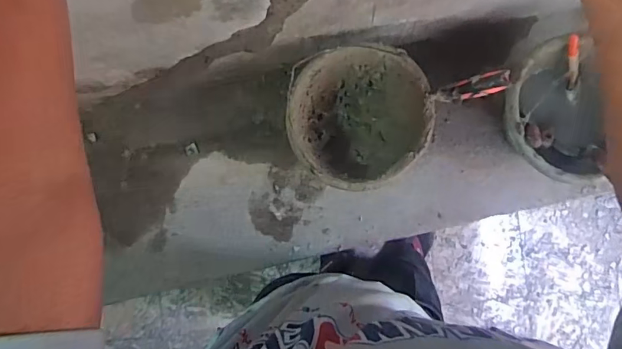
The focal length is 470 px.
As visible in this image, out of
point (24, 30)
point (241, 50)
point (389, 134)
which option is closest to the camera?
point (24, 30)

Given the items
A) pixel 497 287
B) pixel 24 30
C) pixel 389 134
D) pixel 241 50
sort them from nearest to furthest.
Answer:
pixel 24 30
pixel 241 50
pixel 389 134
pixel 497 287

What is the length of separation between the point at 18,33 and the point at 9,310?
127 millimetres

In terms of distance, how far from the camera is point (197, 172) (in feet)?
3.258

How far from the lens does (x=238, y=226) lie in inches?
39.29

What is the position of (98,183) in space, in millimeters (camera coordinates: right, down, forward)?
(-446, 19, 979)

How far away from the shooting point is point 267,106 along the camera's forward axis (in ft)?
3.234

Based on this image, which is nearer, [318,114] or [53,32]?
[53,32]

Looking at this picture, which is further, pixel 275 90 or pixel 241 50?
pixel 275 90

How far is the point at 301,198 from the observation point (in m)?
0.969

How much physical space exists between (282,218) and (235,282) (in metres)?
0.668

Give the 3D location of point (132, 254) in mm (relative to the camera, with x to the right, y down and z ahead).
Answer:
(-375, 168, 980)

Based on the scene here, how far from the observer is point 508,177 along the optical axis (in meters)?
0.968

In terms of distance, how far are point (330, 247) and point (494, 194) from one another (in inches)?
14.20

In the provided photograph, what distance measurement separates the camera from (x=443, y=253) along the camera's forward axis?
1537 millimetres

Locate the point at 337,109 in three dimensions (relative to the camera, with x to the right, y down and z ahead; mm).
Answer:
(54, -134, 967)

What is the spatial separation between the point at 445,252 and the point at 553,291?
37.6 cm

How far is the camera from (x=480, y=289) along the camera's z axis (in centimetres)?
155.2

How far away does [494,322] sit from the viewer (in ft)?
5.041

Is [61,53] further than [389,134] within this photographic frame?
No

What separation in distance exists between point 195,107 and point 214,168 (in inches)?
5.26

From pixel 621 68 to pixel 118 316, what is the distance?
5.137 ft

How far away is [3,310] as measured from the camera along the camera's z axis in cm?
21.0
